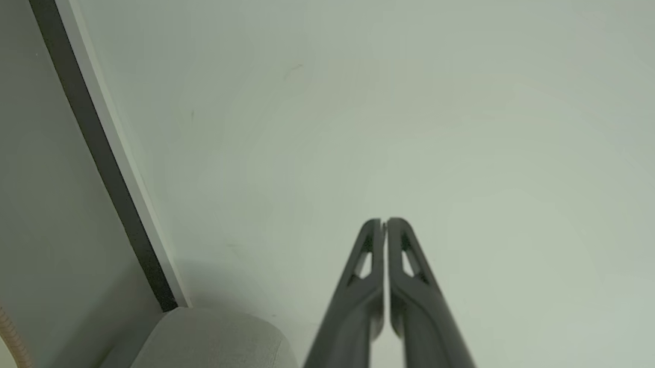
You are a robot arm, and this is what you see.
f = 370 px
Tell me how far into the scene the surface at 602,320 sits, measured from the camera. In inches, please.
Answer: 29.8 inches
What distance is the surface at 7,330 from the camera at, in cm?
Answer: 37.1 centimeters
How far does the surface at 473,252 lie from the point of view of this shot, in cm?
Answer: 70.6 centimeters
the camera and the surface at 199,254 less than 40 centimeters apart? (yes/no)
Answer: no
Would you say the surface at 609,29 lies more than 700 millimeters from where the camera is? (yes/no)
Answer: no
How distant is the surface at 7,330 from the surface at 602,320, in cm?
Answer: 103.8 centimeters
